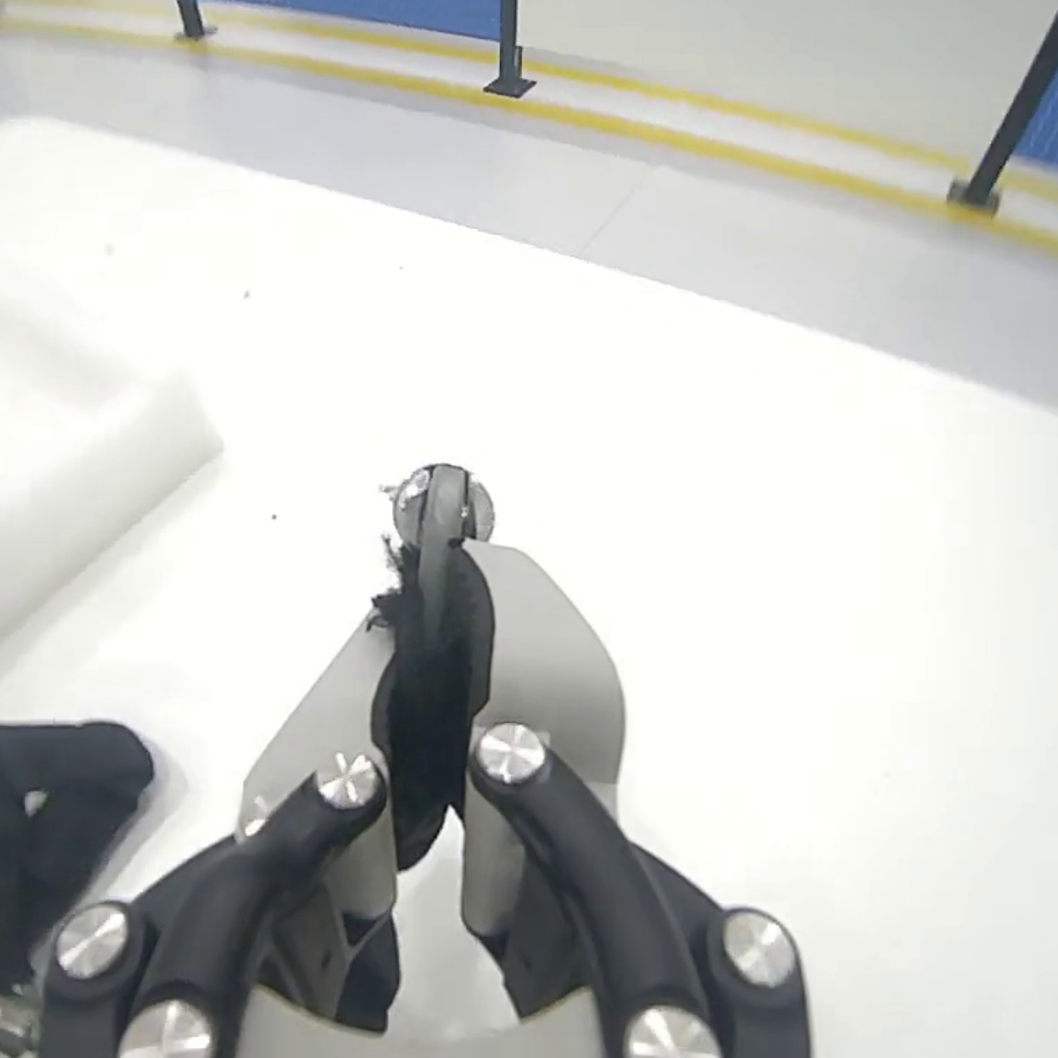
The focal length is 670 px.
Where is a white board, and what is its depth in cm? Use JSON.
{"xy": [895, 18], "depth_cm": 158.4}
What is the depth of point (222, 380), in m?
0.344
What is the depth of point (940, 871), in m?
0.210
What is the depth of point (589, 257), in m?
1.655
